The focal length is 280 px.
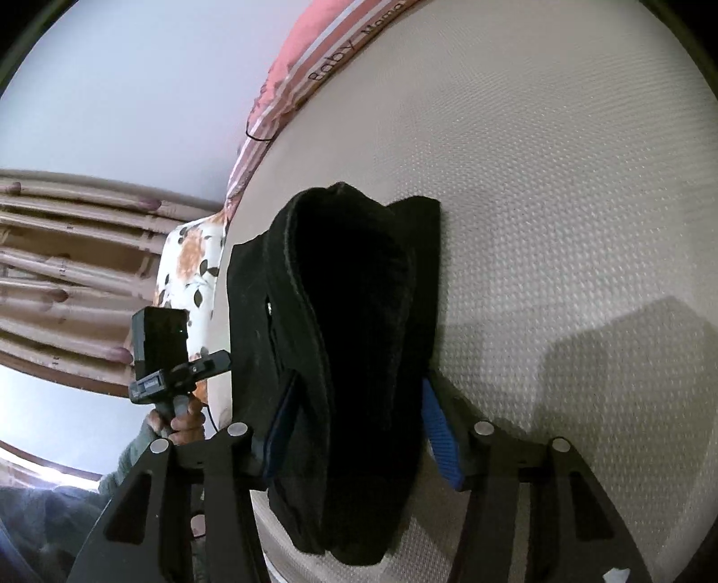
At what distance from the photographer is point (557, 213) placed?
81 millimetres

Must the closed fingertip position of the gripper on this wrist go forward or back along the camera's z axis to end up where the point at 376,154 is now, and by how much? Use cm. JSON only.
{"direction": "forward", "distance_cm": 5.4}

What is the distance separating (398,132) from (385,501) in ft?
0.733

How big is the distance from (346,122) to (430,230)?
0.184 metres

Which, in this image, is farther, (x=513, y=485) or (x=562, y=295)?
(x=562, y=295)

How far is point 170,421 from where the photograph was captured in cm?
25.0

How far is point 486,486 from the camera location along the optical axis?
5.1 cm

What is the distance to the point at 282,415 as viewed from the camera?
84mm

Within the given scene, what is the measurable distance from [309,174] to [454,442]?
11.31 inches

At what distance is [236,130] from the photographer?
2.155 ft

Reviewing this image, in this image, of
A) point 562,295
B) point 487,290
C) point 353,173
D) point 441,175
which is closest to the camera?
point 562,295

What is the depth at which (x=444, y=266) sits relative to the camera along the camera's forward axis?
124 mm

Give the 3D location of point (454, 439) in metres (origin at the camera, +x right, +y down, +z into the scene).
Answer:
(0.029, 0.041, 0.071)

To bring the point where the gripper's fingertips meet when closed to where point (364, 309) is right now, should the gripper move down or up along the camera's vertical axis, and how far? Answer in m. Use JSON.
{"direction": "up", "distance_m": 0.034}

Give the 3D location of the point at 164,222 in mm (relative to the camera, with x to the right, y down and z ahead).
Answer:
(-866, -362, 998)

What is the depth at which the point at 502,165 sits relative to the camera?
4.04 inches

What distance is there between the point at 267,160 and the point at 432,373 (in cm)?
51.4

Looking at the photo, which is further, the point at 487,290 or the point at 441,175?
the point at 441,175

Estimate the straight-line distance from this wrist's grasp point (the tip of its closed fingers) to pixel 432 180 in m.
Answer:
0.111

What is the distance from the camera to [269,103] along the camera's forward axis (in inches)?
13.66

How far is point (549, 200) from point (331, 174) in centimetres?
19.7

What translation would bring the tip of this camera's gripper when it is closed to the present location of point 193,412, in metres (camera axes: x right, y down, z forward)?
(-0.187, 0.090, 0.131)

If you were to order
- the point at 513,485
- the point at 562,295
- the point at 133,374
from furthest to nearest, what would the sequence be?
the point at 133,374 > the point at 562,295 > the point at 513,485

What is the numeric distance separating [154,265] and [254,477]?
1.309m

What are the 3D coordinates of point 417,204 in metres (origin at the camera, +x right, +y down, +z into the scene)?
(0.031, -0.049, 0.131)

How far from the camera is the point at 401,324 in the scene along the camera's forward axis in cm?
11.3

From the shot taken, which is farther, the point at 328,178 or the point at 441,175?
the point at 328,178
